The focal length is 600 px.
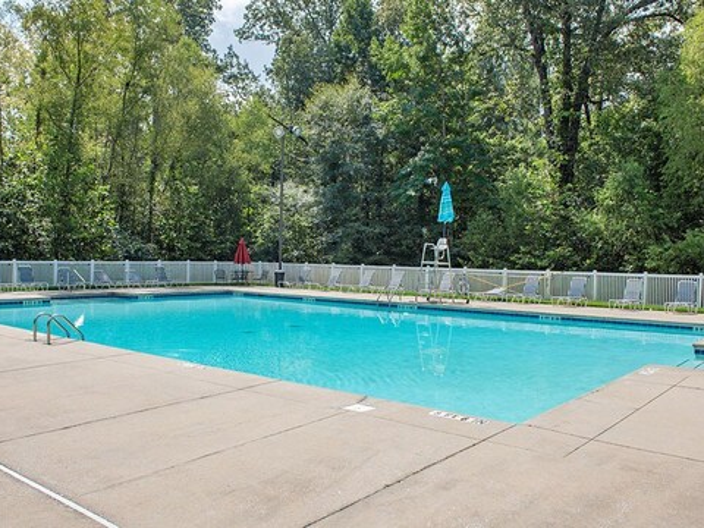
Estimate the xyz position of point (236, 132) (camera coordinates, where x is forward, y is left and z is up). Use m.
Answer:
(28.79, 5.53, 6.29)

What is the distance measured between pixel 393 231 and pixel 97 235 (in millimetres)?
11709

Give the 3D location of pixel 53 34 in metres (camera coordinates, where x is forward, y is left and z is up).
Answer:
(20.13, 10.13, 7.79)

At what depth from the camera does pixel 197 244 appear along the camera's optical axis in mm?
25109

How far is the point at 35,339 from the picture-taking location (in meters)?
8.37

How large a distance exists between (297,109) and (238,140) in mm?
6454

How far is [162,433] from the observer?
4.31m

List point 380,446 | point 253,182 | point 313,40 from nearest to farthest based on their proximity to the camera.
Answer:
1. point 380,446
2. point 253,182
3. point 313,40

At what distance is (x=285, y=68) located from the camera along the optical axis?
3366 cm

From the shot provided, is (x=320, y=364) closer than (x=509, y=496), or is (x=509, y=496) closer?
(x=509, y=496)

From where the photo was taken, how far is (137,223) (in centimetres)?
2489

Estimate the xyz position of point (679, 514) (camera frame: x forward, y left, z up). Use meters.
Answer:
(3.09, -1.64, -1.25)

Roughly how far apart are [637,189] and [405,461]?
1638cm

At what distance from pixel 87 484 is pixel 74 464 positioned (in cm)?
40

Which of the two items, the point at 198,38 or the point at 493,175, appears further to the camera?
the point at 198,38

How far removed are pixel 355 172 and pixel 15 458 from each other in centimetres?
2216

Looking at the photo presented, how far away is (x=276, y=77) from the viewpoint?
114 ft

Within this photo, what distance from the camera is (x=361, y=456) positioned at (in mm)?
3857

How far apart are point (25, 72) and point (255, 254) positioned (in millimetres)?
11083

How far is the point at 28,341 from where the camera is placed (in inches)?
328

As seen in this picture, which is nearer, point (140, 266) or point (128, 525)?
point (128, 525)

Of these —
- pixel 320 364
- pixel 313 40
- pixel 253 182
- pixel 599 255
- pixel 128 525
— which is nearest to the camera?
pixel 128 525

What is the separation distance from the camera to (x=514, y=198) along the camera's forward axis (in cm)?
2098
